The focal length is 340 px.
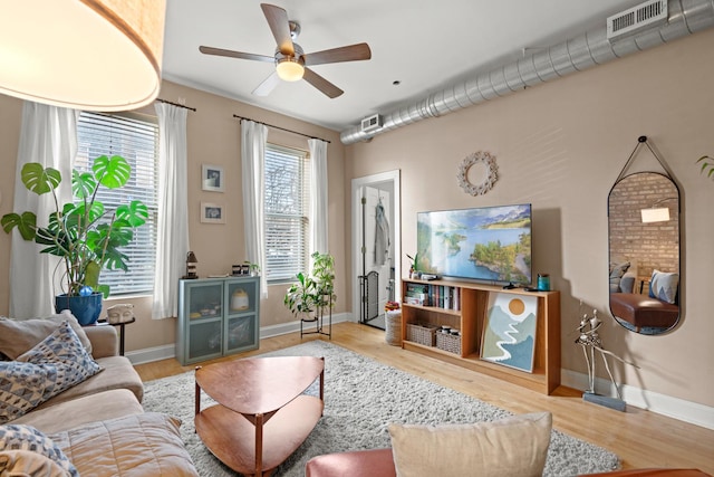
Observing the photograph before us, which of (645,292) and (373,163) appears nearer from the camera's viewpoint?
(645,292)

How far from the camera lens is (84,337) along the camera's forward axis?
2227 mm

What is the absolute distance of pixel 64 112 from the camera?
3105mm

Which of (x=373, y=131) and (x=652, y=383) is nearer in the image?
(x=652, y=383)

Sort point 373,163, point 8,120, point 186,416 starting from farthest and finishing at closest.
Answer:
point 373,163
point 8,120
point 186,416

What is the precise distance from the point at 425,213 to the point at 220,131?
2684mm

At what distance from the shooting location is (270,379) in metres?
2.15

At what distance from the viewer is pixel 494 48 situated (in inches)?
122

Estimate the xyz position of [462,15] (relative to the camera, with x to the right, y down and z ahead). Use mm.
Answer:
(828, -1752, 2660)

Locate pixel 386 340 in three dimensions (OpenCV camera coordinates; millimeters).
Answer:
(375, 1287, 4293)

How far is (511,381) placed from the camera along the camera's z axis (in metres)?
3.14

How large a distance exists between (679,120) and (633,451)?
7.70 feet

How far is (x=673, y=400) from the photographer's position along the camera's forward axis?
2520mm

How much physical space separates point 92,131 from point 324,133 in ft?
9.46

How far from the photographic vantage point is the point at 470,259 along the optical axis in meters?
3.58

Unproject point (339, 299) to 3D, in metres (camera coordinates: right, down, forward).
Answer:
(-0.27, 0.97, 5.37)

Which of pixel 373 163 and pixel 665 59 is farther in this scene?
pixel 373 163

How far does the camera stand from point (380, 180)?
4914mm

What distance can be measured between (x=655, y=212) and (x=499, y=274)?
1283 mm

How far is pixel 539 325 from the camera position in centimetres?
313

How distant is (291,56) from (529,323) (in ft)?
9.94

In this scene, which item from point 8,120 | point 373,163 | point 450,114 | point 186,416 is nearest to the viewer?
point 186,416

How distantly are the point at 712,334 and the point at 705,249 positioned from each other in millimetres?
599
